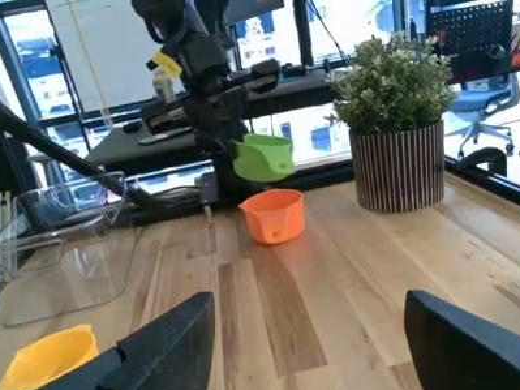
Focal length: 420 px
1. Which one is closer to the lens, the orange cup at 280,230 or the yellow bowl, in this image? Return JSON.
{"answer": "yellow bowl"}
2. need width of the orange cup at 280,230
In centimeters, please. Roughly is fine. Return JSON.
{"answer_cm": 8}
